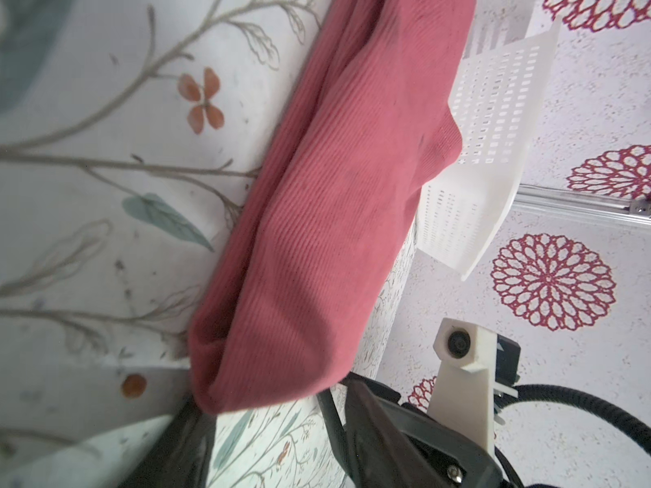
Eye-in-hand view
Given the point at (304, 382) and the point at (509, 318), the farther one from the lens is the point at (509, 318).
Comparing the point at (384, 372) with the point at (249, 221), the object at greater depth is the point at (384, 372).
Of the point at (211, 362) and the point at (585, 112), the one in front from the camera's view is the point at (211, 362).
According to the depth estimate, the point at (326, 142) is 9.4 centimeters from the camera.
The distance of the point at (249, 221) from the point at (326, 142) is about 3.7 centimeters.
